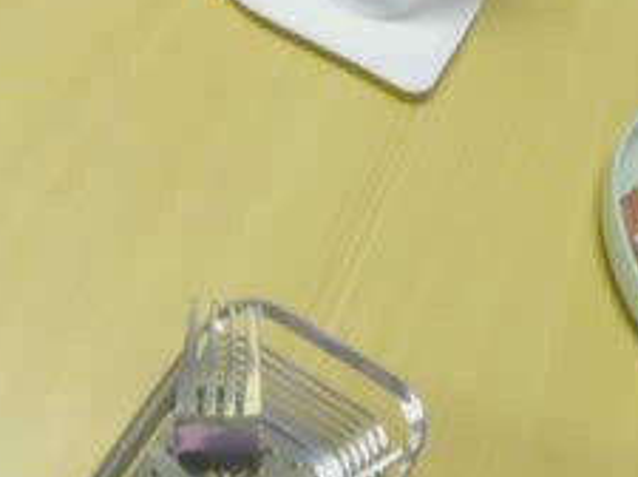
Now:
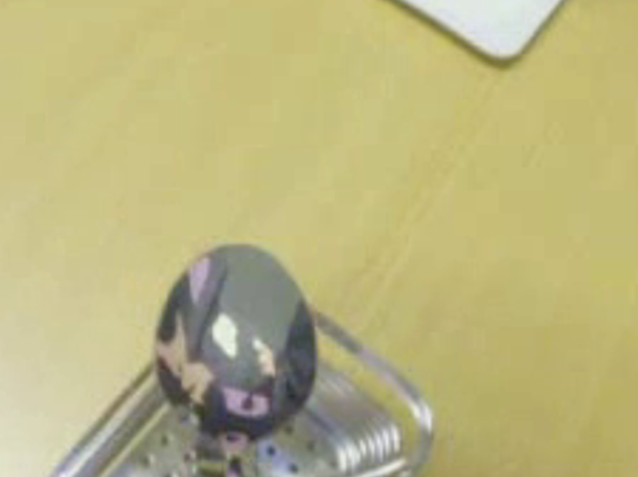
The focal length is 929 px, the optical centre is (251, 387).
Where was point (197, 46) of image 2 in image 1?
[131, 101]
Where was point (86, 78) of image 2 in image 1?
[30, 136]
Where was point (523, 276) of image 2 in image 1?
[461, 293]
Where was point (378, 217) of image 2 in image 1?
[321, 248]
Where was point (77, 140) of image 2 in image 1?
[29, 195]
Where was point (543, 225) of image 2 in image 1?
[472, 244]
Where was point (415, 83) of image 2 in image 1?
[337, 123]
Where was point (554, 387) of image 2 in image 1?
[505, 391]
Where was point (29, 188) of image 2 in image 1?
out of view
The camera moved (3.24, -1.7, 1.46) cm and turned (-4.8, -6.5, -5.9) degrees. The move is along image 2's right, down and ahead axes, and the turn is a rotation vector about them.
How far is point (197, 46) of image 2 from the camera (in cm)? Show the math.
In image 1: (131, 101)
Lens distortion: too large to triangulate
Depth ≈ 38.9 cm
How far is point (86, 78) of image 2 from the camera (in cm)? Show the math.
In image 1: (30, 136)
Lens distortion: too large to triangulate
Depth ≈ 37.9 cm
